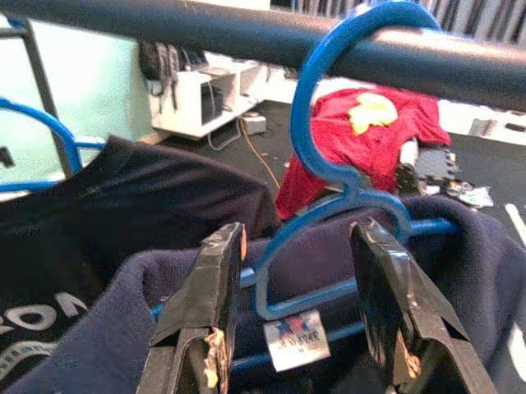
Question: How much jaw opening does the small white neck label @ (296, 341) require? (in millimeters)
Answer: 33 millimeters

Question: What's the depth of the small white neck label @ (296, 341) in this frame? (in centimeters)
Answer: 18.5 centimeters

